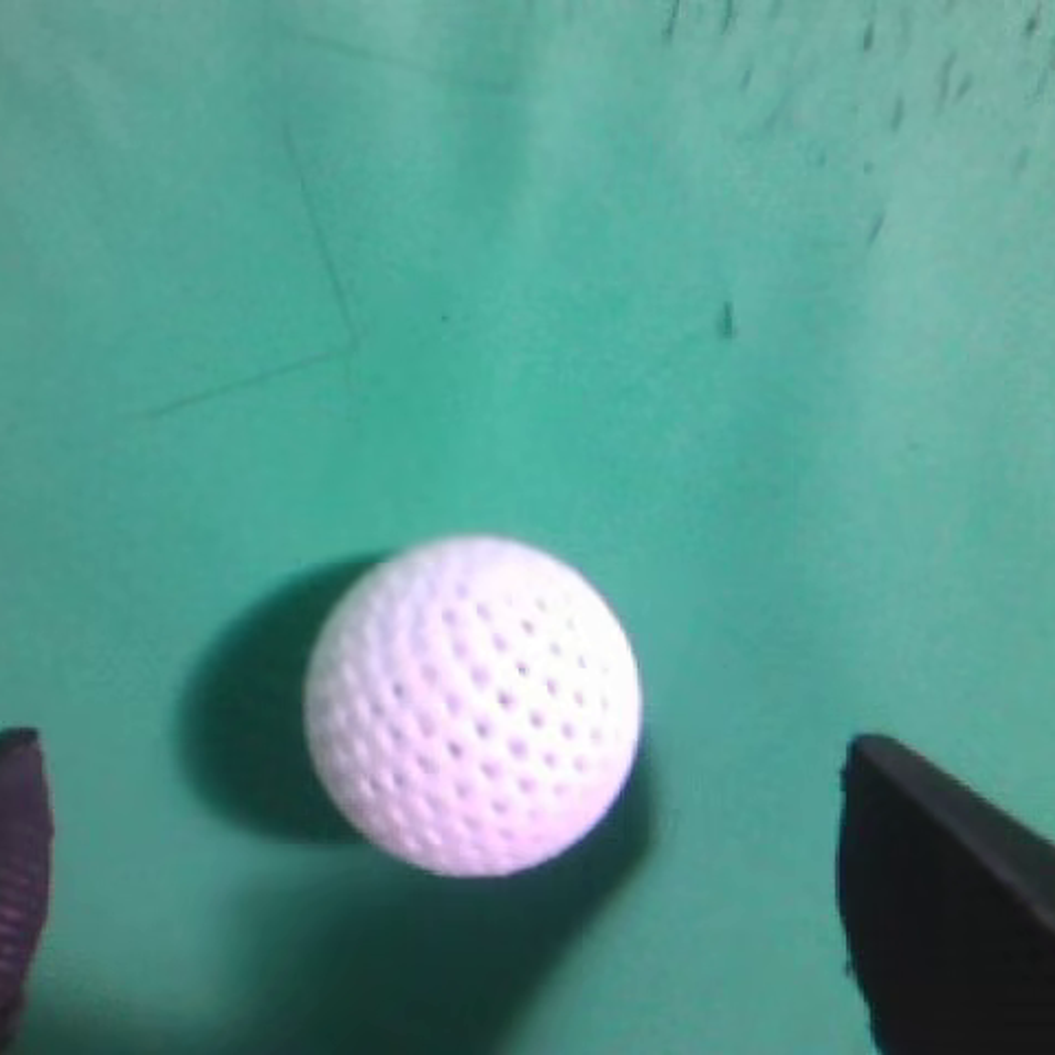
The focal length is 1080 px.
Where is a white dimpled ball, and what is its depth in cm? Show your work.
Location: (475, 704)
Opposite edges: (473, 537), (473, 875)
Size in pixels = 875 − 537 = 338 px
Real size ≈ 4.0 cm
Depth = focal length × real size ÷ size in pixels = 1080 × 4.0 ÷ 338 = 12.8 cm
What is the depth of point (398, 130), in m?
0.14
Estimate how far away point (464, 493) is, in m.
0.15
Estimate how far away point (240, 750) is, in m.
0.15
